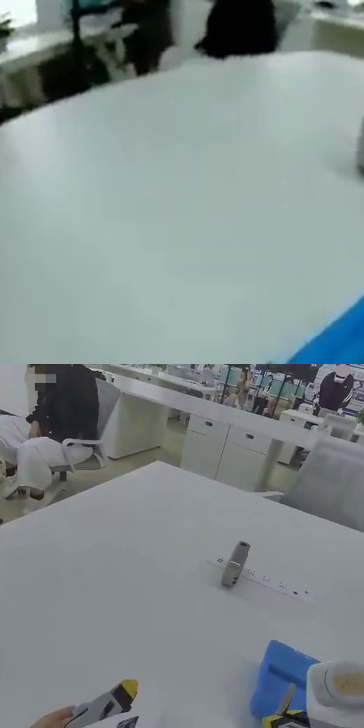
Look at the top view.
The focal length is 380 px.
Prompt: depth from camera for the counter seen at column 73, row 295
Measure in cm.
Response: It's 24.0 cm away.

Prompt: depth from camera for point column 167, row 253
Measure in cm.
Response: It's 26.8 cm away.

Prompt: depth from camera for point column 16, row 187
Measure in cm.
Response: It's 39.3 cm away.

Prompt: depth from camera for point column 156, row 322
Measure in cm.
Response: It's 21.2 cm away.

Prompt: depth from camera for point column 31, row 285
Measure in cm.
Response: It's 25.4 cm away.

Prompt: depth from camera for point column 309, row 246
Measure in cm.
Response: It's 26.2 cm away.

